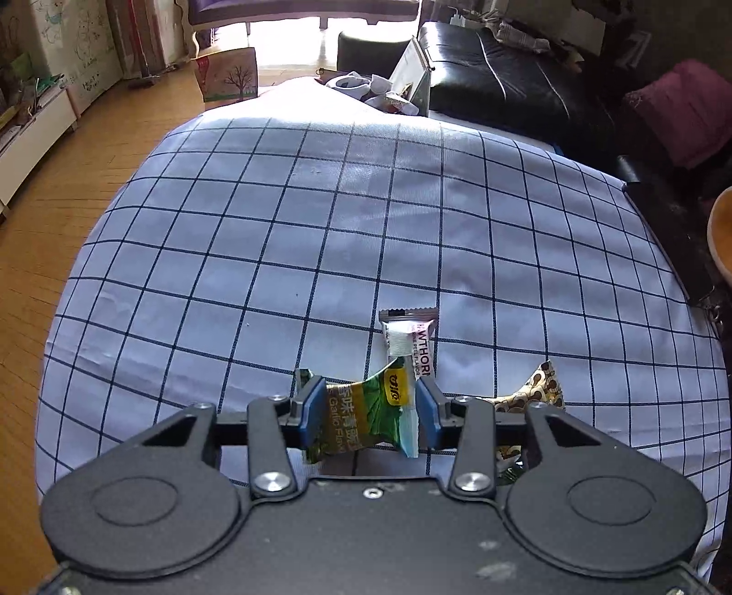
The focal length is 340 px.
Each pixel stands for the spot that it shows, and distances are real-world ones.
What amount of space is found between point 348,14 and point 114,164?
1695 mm

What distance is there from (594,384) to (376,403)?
0.564 ft

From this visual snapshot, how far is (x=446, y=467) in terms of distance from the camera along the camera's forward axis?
178 millimetres

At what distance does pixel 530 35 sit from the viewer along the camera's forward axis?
119.4cm

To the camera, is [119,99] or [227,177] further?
[119,99]

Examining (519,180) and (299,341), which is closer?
(299,341)

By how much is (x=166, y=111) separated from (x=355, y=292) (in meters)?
1.889

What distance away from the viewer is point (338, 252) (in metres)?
0.235

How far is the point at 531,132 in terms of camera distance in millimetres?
954

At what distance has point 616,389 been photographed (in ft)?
0.686

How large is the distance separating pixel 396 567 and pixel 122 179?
1.615 m

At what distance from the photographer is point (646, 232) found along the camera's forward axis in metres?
0.290

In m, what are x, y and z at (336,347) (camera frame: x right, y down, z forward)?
(-0.024, 0.028, 0.205)

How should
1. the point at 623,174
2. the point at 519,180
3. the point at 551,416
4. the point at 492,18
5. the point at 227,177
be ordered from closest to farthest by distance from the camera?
the point at 551,416
the point at 227,177
the point at 519,180
the point at 623,174
the point at 492,18

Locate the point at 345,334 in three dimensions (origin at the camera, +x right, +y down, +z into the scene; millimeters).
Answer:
(-19, 21, 210)

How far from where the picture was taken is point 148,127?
50.86 inches

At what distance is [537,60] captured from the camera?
3.819 ft

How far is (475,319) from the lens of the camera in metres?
0.223

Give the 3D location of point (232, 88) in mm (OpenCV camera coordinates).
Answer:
(-309, -456, 585)

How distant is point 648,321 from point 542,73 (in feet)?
4.506

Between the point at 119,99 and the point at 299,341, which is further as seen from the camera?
the point at 119,99

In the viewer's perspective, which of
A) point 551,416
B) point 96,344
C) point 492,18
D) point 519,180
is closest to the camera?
point 551,416

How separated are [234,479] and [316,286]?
13.2cm
